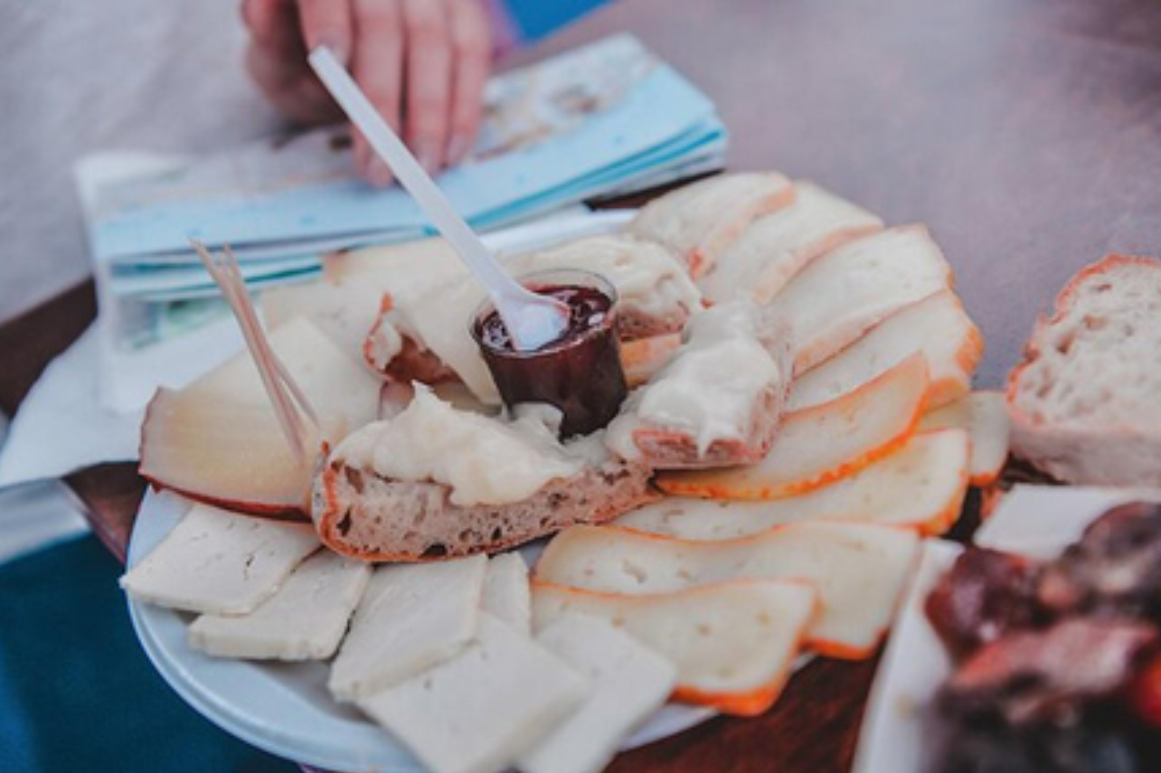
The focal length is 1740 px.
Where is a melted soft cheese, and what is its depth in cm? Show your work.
Pixel: (459, 451)
Edge pixels: (343, 440), (581, 465)
Apparent size = sqrt((581 - 343)^2 + (465 - 440)^2) = 239 px
Actual size ≈ 6.5 cm
Depth = focal length * actual size / apparent size = 1740 * 6.5 / 239 = 47.3 cm
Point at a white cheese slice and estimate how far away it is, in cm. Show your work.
Pixel: (706, 633)
Edge pixels: (533, 603), (796, 649)
Apparent size = sqrt((796 - 533)^2 + (649 - 603)^2) = 267 px
Actual size ≈ 6.3 cm
Depth = focal length * actual size / apparent size = 1740 * 6.3 / 267 = 41.1 cm
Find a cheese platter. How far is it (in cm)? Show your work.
Pixel: (530, 484)
Edge pixels: (139, 622), (969, 370)
Apparent size = sqrt((969 - 139)^2 + (622 - 370)^2) = 867 px
Actual size ≈ 23.3 cm
Depth = focal length * actual size / apparent size = 1740 * 23.3 / 867 = 46.8 cm
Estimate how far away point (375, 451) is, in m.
0.485
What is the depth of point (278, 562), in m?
0.482
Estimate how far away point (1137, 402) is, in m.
0.435
